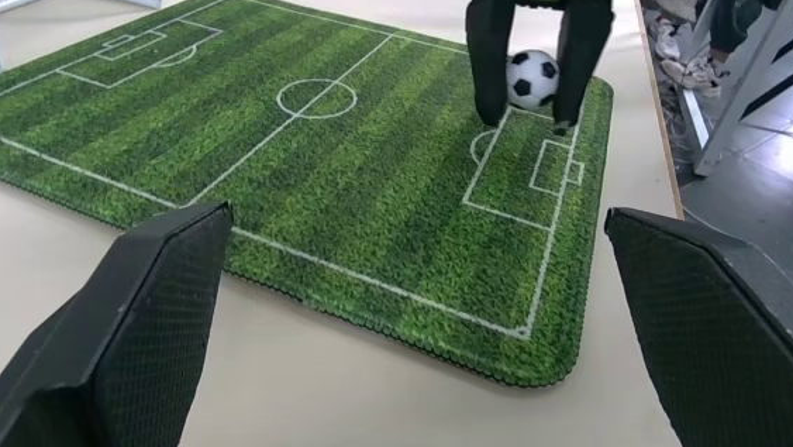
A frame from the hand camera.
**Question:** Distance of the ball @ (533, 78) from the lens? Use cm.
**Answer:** about 22.3 cm

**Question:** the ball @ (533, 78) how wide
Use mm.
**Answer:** about 21 mm

